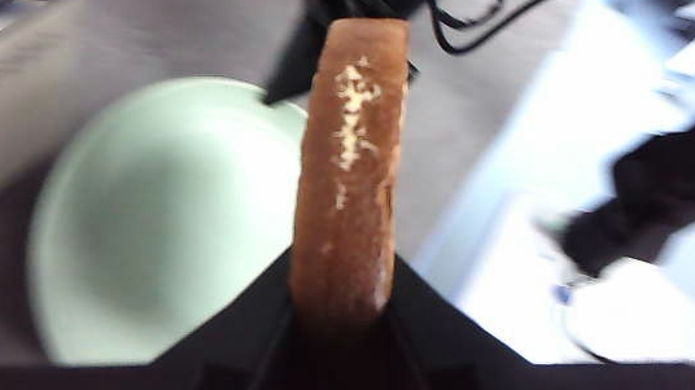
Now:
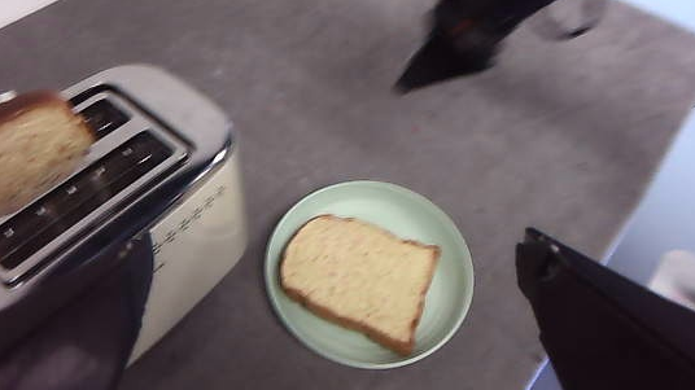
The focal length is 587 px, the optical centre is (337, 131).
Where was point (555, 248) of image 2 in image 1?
on the gripper
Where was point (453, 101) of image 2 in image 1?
hidden
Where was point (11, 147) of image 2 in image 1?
out of view
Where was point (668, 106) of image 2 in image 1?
[539, 45]
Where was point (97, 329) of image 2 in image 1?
on the gripper
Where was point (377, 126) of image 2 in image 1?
[252, 11]
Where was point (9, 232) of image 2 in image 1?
out of view
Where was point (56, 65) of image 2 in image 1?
out of view
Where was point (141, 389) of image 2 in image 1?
on the gripper
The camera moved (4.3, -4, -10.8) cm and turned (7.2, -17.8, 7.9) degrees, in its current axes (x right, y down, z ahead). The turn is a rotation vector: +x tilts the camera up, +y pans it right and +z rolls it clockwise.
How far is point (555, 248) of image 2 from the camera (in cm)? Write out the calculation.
Same point in image 1: it moves with the camera, so can't triangulate
Depth by eye ≈ 9.9 cm
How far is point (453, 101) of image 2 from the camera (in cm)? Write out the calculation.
Same point in image 1: hidden, so can't triangulate
Depth by eye ≈ 75.7 cm
